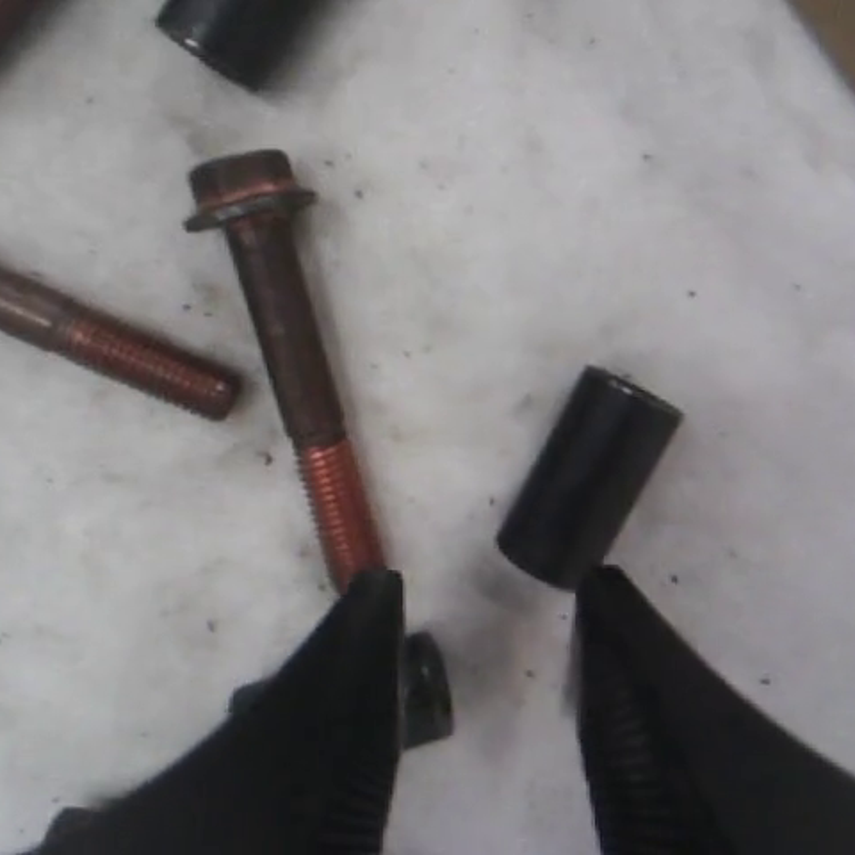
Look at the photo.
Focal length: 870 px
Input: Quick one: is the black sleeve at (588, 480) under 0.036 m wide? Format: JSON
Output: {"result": true}
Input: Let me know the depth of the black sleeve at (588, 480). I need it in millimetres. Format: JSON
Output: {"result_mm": 137}
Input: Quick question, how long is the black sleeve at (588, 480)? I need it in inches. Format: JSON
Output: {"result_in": 1.3}
